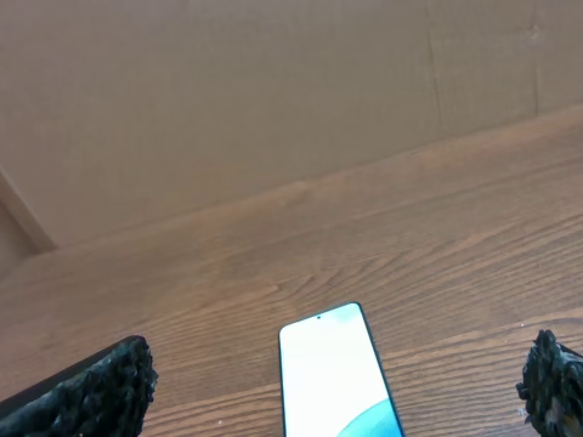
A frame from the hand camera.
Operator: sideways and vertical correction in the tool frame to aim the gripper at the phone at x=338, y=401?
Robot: Left 0.2 inches / down 6.1 inches.
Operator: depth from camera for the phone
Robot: 10.5 inches.
